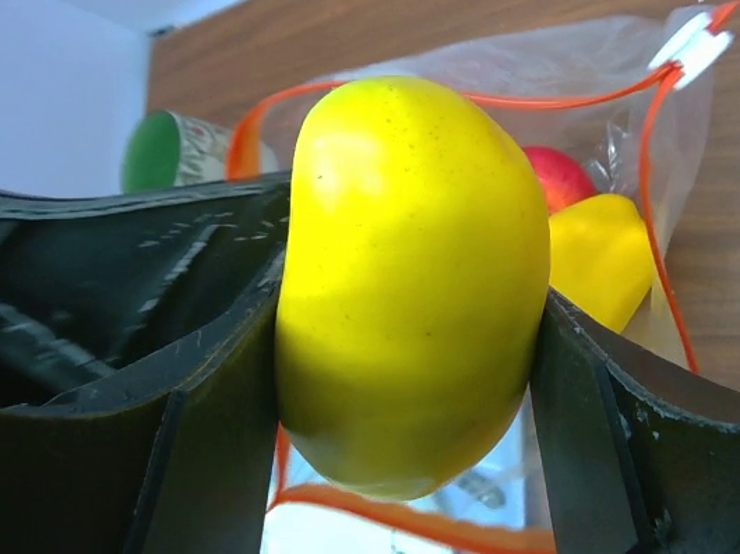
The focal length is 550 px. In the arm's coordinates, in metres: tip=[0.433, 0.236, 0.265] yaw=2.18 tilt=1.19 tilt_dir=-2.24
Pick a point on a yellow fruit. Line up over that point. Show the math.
Yellow fruit: pixel (416, 233)
Spot straight below the gripper: (639, 326)
Gap right in the image ~ 0.034 m, after correcting for the viewing angle (in raw pixels, the point is left of the landing spot)
Gap up in the image ~ 0.005 m
Image right, in the arm's axes = (cos(yaw), sin(yaw)) = (cos(2.18), sin(2.18)) = (-0.572, 0.820)
Image up, in the arm's axes = (-sin(yaw), cos(yaw)) = (-0.820, -0.572)
Move = gap right * image right + gap up * image up = 0.034 * (-0.572, 0.820) + 0.005 * (-0.820, -0.572) = (-0.024, 0.025) m
Goal = tip + move = (0.433, 0.236) + (-0.024, 0.025) = (0.409, 0.261) m
Length of the move = sqrt((-0.024)**2 + 0.025**2) = 0.035 m
Lined up to begin with (within 0.02 m)? 0.035 >= 0.02, so no
